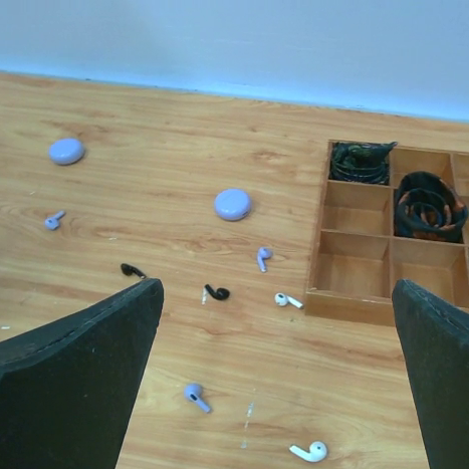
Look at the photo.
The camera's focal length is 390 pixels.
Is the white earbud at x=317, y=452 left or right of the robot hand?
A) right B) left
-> A)
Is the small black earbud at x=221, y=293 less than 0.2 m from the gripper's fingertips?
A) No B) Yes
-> A)
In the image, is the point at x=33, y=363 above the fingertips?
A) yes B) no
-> B)
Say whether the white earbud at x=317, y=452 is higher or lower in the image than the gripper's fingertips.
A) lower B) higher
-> A)
